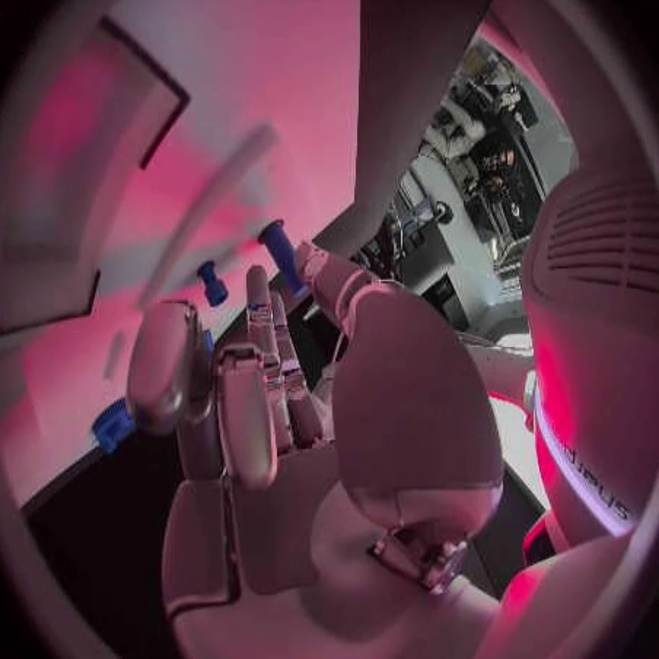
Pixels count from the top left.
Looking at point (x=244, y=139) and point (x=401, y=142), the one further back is point (x=401, y=142).
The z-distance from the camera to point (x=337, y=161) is 12.5 cm.
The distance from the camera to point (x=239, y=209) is 9.1 cm.
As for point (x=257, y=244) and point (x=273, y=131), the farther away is point (x=257, y=244).
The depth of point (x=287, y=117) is 6.7 cm.
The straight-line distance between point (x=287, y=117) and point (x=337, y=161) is 6.7 cm.
